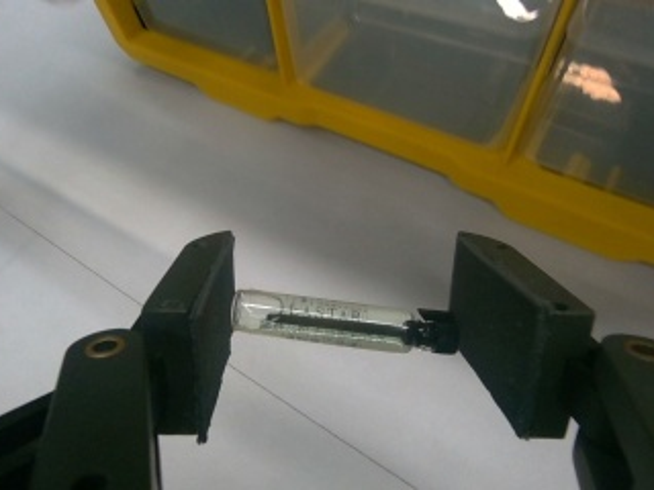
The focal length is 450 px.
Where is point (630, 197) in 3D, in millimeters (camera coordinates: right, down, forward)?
(125, -20, 189)

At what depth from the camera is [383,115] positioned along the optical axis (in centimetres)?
22.6

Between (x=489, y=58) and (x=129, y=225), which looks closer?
(x=489, y=58)

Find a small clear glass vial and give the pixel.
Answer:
(325, 319)

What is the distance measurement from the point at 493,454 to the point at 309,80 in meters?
0.194

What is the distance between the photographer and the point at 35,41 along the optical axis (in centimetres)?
33.2

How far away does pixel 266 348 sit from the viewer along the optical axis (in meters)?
0.196

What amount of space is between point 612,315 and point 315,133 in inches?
6.69

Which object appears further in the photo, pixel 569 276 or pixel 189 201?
pixel 189 201

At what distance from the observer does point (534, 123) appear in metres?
0.185

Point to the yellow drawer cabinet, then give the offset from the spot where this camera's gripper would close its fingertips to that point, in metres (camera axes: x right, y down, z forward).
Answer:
(444, 164), offset (0.053, -0.045, 0.103)

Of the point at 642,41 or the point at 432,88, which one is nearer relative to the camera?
the point at 642,41

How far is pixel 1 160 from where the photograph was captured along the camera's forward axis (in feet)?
0.883

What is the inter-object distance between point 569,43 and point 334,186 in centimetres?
12.1

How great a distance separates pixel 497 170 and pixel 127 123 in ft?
0.726

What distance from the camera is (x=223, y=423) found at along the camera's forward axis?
0.594 feet

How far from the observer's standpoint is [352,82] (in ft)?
0.733

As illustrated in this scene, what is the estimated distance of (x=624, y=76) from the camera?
15.3 centimetres

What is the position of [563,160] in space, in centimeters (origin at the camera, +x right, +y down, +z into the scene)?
(10.0, -3.6, 19.3)
